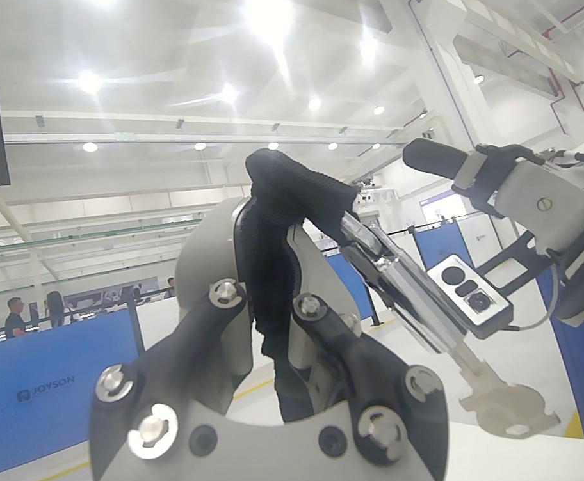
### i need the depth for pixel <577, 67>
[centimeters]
651.0 cm

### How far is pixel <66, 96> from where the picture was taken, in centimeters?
374.1 cm

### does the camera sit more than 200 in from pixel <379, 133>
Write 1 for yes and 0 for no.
1

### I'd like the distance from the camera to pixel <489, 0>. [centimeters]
527.9 cm

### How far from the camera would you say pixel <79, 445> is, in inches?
92.8 in

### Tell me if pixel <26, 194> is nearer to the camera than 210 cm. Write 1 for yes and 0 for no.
0

